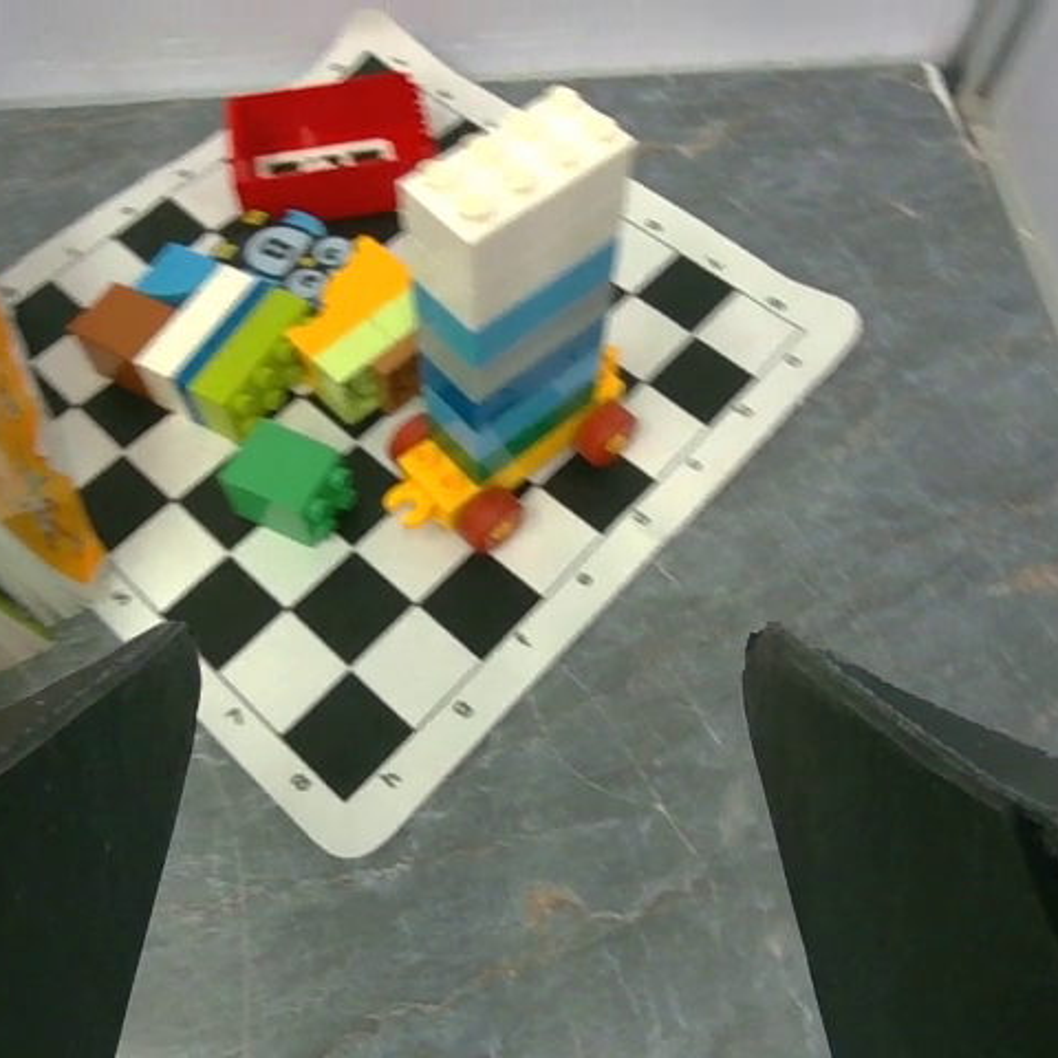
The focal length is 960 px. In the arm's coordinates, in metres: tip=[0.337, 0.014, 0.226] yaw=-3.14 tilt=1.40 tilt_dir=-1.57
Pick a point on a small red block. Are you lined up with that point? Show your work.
Small red block: at (327, 144)
Where the gripper would land if lowered vertically: (492, 877)
Gap right in the image ≈ -0.085 m
Gap up in the image ≈ 0.371 m
Image right, in the arm's axes = (cos(yaw), sin(yaw)) = (cos(-3.14), sin(-3.14)) = (-1.000, -0.002)
Image up, in the arm's axes = (-sin(yaw), cos(yaw)) = (0.002, -1.000)
Move = gap right · image right + gap up · image up = -0.085 · (-1.000, -0.002) + 0.371 · (0.002, -1.000) = (0.086, -0.371) m
Target = tip + move = (0.337, 0.014) + (0.086, -0.371) = (0.423, -0.357) m
Distance to move = √(0.086² + (-0.371)²) = 0.381 m
Lined up (within 0.02 m)? 0.381 ≥ 0.02, so no
